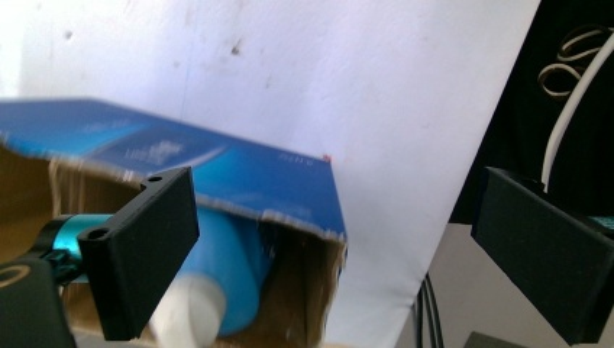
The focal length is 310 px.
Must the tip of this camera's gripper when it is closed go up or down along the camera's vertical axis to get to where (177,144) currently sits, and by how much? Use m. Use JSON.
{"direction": "up", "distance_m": 0.028}

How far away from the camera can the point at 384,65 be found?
0.293m

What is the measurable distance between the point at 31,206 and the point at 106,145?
0.518 ft

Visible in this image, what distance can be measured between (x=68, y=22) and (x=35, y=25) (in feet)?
0.100

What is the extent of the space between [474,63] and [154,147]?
0.938 feet

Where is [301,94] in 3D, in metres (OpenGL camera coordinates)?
(-0.003, 0.075, -0.299)

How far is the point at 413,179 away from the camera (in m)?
0.321

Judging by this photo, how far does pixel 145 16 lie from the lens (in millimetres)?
282

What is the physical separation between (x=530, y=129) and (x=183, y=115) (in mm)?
420

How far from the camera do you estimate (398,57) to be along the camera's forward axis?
291mm

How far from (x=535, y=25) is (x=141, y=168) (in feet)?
1.502

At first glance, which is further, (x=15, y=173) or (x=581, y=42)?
(x=581, y=42)

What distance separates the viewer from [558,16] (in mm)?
371

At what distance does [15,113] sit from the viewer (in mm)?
189

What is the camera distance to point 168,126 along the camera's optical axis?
27.1cm

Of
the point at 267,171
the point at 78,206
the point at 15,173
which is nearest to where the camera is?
the point at 78,206

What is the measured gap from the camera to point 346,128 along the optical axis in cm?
30.7

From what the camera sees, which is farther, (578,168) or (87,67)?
(578,168)

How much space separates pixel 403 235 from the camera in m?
0.336

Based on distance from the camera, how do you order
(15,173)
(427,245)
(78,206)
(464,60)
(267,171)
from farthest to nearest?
(427,245) → (464,60) → (15,173) → (267,171) → (78,206)

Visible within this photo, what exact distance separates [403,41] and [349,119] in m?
0.086

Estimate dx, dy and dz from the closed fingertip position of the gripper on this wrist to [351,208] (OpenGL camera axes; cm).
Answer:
(3.7, -3.0, -21.6)

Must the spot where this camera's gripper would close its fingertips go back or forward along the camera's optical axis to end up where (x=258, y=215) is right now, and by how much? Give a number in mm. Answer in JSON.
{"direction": "forward", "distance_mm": 46}

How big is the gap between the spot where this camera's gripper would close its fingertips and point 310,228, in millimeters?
55

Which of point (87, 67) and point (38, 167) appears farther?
point (87, 67)

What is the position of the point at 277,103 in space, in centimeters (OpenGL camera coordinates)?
(-2.7, 6.7, -30.1)

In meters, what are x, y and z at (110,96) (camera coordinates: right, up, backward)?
(-0.187, 0.074, -0.299)
